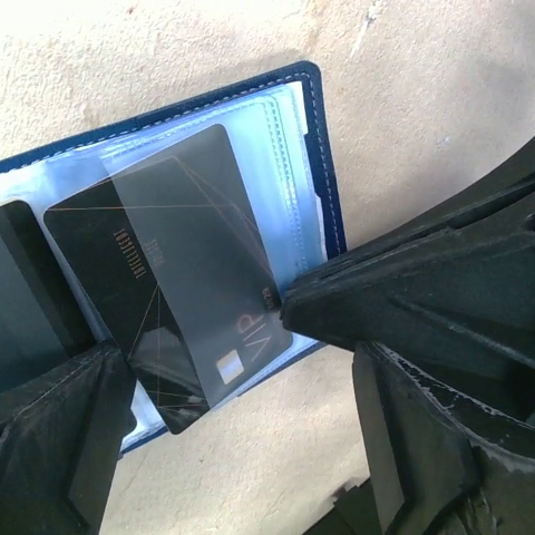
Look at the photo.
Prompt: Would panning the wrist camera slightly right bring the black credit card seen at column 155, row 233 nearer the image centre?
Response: no

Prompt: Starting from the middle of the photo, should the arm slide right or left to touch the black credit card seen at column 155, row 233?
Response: left

